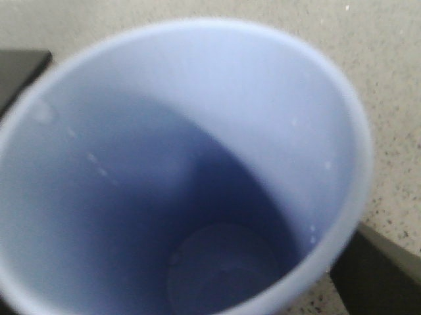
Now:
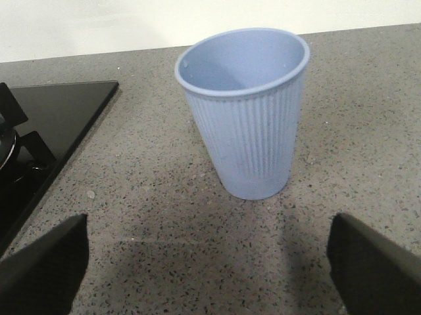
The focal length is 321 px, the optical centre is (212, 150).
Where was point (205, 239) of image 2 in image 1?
out of view
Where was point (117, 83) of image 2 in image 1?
[48, 53]
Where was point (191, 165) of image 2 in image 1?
hidden
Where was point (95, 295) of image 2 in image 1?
out of view
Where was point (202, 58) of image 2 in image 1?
[103, 84]
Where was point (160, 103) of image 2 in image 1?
hidden
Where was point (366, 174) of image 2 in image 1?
out of view
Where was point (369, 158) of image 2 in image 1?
out of view
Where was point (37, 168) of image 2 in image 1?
out of view
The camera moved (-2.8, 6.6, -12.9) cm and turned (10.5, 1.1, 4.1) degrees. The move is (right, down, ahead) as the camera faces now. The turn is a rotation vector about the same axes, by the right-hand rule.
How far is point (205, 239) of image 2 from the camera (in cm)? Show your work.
In image 1: out of view, so can't triangulate
Depth ≈ 23.0 cm
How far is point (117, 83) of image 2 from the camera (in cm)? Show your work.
In image 1: (48, 53)
Lens distortion: small
Without the rotation = (48, 53) rotated by (-10.5, -1.1, -4.1) degrees = (42, 126)
Disparity in x = 42 - 117 = -75 px
Pixels from centre = 42 - 212 = -170 px
Depth = (focal length * move right - pixels from centre * move ahead) / disparity = (321 * (-2.8) - (-170) * (-12.9)) / (-75) = (-898.8 - 2193) / (-75) = -3091.8 / (-75) = 41.2 cm
